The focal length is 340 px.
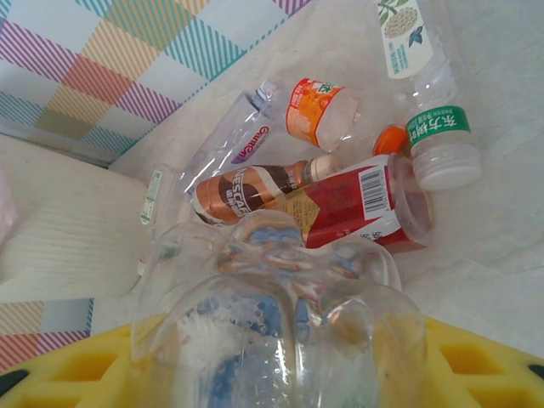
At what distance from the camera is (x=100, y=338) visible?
2.96 inches

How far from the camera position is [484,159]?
0.24 m

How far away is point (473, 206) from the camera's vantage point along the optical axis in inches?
9.35

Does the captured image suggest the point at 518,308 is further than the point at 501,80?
No

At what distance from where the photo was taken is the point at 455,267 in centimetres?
23.8

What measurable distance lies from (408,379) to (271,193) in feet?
0.85

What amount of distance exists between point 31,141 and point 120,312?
42.7cm

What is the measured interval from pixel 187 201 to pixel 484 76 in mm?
379

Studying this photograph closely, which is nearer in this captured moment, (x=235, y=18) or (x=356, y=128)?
(x=356, y=128)

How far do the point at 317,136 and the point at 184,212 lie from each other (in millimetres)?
265

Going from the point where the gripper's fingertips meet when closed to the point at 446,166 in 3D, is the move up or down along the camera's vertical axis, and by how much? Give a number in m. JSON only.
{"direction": "up", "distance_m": 0.060}

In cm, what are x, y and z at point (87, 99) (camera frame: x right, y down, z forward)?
(-32.1, -18.9, 59.0)

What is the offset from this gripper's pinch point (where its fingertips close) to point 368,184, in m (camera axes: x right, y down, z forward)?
(0.067, -0.049, 0.133)

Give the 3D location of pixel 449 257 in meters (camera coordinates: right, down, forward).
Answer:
(0.132, 0.038, 0.242)

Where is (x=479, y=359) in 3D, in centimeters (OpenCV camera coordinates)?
(4.4, 3.2, 6.8)

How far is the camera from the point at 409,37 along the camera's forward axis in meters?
0.23

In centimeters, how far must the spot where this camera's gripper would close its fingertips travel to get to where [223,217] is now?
27.4

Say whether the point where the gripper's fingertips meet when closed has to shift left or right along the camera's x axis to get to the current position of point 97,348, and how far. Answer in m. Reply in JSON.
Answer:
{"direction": "left", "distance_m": 0.038}

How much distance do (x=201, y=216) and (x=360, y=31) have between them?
0.26 m

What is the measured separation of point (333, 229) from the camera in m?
0.24

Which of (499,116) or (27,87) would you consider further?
(27,87)

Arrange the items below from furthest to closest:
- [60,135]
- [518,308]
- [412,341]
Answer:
[60,135]
[518,308]
[412,341]

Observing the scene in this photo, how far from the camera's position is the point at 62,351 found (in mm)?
70

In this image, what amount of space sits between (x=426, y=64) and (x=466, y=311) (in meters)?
0.17

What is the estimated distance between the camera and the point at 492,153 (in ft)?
0.77

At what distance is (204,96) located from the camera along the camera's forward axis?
0.54 m

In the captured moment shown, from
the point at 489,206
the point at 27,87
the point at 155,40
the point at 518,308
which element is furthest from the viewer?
the point at 27,87
